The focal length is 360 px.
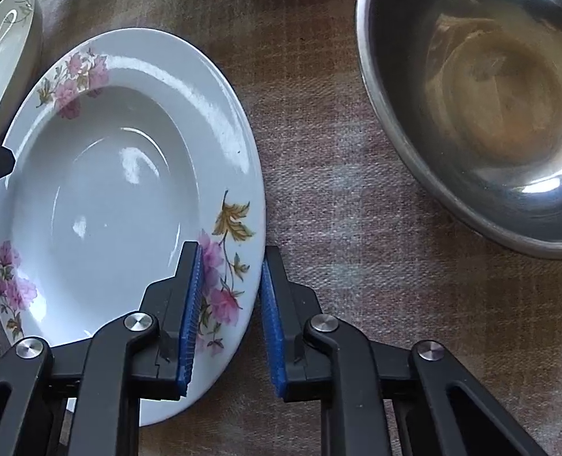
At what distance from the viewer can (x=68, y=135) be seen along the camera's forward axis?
17.2 cm

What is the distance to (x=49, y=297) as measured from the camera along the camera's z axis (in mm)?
172

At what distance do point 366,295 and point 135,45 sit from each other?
6.00 inches

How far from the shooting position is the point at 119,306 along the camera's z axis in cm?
15.6

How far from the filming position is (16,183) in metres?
0.178

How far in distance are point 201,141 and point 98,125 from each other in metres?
0.080

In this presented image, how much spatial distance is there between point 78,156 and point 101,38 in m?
0.069

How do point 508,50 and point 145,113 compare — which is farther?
point 145,113

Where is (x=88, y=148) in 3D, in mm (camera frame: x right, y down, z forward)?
(-106, -42, 172)

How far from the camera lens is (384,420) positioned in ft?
0.196

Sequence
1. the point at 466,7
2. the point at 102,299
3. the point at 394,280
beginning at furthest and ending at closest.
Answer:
the point at 102,299 → the point at 394,280 → the point at 466,7

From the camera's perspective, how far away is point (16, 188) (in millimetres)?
179

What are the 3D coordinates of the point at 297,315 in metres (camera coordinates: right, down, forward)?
(0.005, 0.023, 0.092)

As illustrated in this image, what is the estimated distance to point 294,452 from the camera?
0.138 metres

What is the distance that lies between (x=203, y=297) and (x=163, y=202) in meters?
0.051

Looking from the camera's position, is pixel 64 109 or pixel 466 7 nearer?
pixel 466 7

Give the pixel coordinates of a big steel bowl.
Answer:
(518, 77)

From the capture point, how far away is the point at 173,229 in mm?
147

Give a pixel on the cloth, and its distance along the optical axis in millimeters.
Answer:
(339,203), 138 millimeters
